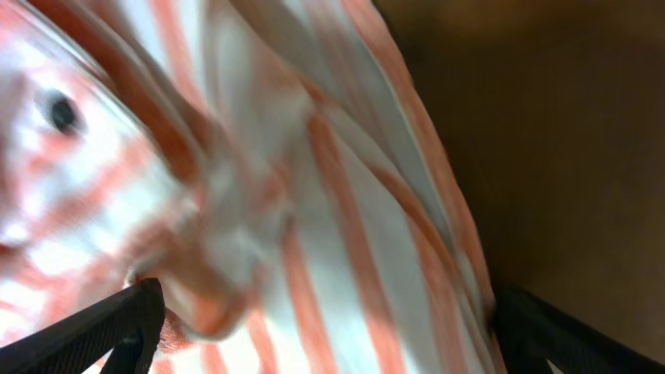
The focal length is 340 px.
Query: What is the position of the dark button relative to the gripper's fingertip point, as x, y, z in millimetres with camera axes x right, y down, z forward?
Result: (-81, -58, 7)
